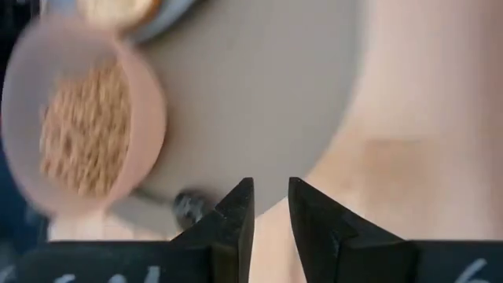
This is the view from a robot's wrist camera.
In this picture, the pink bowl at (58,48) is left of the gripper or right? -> left
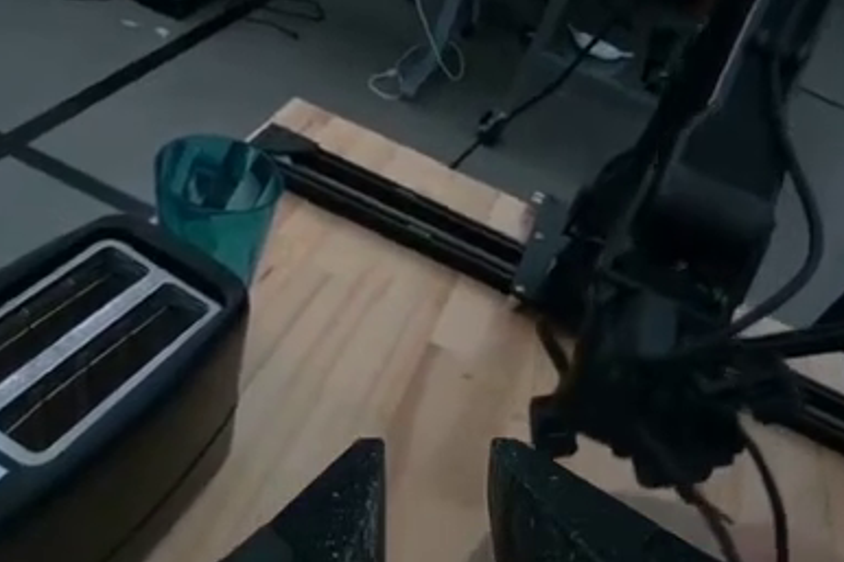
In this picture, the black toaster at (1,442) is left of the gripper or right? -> left
